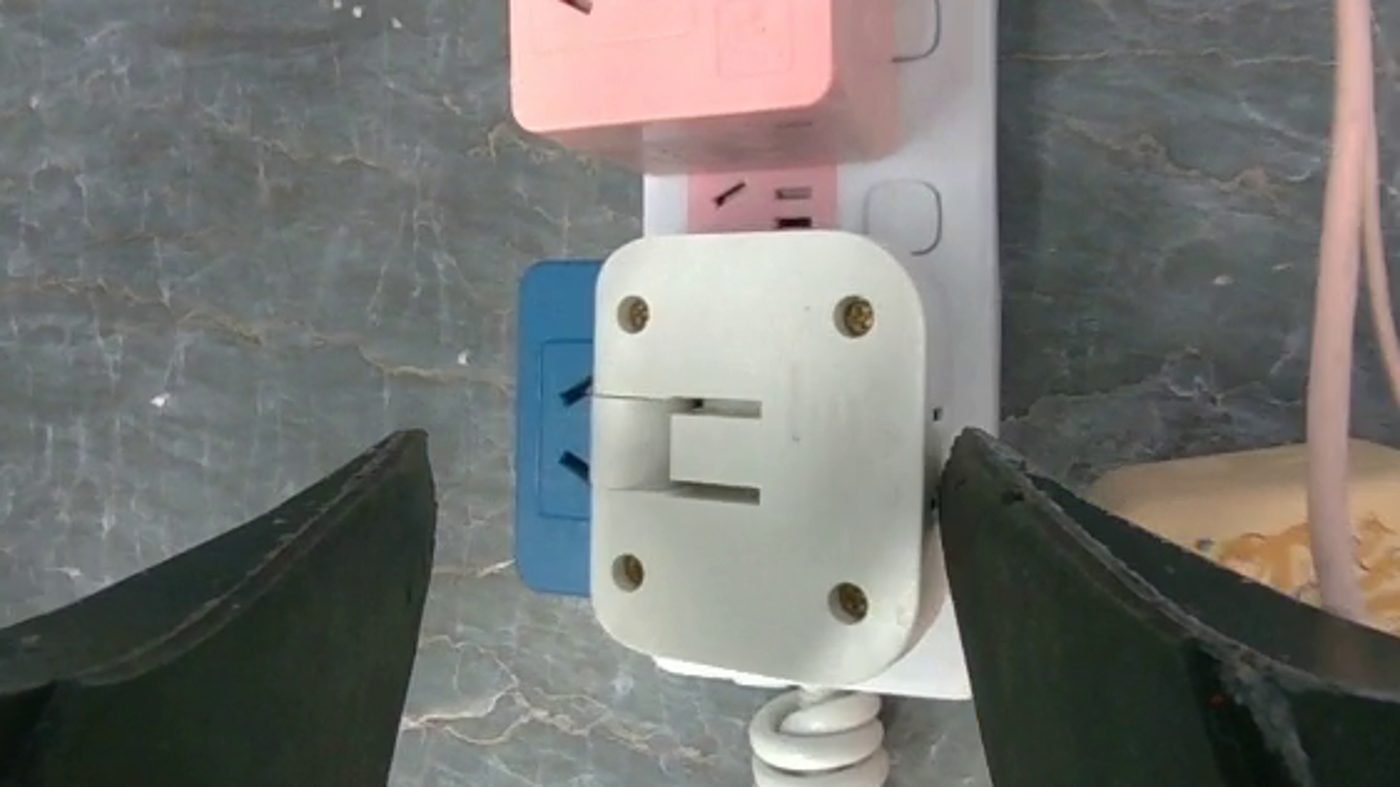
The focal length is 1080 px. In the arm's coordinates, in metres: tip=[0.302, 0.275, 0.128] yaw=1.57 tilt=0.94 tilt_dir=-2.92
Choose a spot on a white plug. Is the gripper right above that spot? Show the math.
White plug: pixel (766, 464)
Going straight down, the gripper lands at: (708, 444)
Offset right in the image ~ 0.009 m
Offset up in the image ~ -0.002 m
Image right, in the arm's axes = (cos(yaw), sin(yaw)) = (cos(1.57), sin(1.57)) = (0.001, 1.000)
Image up, in the arm's axes = (-sin(yaw), cos(yaw)) = (-1.000, 0.001)
Move = offset right * image right + offset up * image up = 0.009 * (0.001, 1.000) + (-0.002) * (-1.000, 0.001) = (0.002, 0.009) m
Target = tip + move = (0.302, 0.275) + (0.002, 0.009) = (0.304, 0.284) m
Length of the move = sqrt(0.002**2 + 0.009**2) = 0.009 m
Lined up (within 0.02 m)? 0.009 < 0.02, so yes
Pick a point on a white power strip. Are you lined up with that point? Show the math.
White power strip: pixel (917, 195)
Going straight down, the gripper lands at: (708, 444)
Offset right in the image ~ 0.024 m
Offset up in the image ~ 0.047 m
Image right, in the arm's axes = (cos(yaw), sin(yaw)) = (cos(1.57), sin(1.57)) = (0.001, 1.000)
Image up, in the arm's axes = (-sin(yaw), cos(yaw)) = (-1.000, 0.001)
Move = offset right * image right + offset up * image up = 0.024 * (0.001, 1.000) + 0.047 * (-1.000, 0.001) = (-0.047, 0.024) m
Target = tip + move = (0.302, 0.275) + (-0.047, 0.024) = (0.255, 0.299) m
Length of the move = sqrt((-0.047)**2 + 0.024**2) = 0.053 m
Lined up (within 0.02 m)? 0.053 >= 0.02, so no
